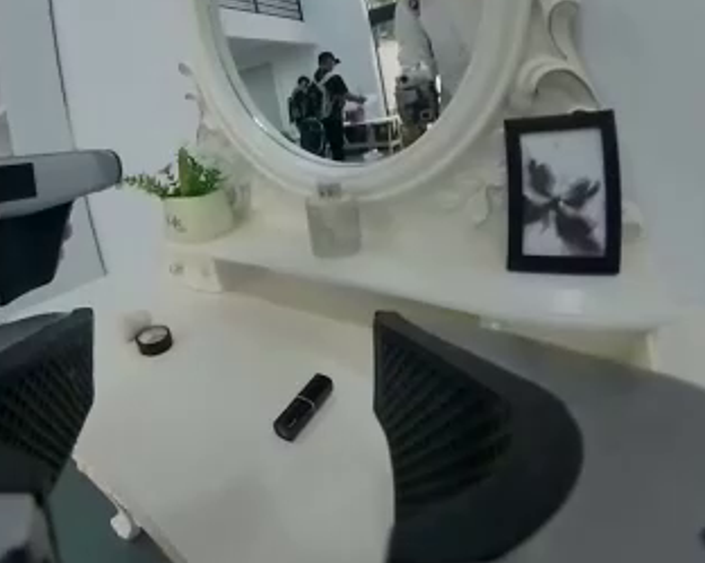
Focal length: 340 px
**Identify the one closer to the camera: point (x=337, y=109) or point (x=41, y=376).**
Measured from the camera, the closer of point (x=337, y=109) and point (x=41, y=376) is point (x=41, y=376).

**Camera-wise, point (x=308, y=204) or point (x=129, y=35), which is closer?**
Between point (x=129, y=35) and point (x=308, y=204), the nearer to the camera turns out to be point (x=308, y=204).

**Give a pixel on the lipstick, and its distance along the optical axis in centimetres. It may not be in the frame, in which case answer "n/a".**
(x=303, y=403), 35cm

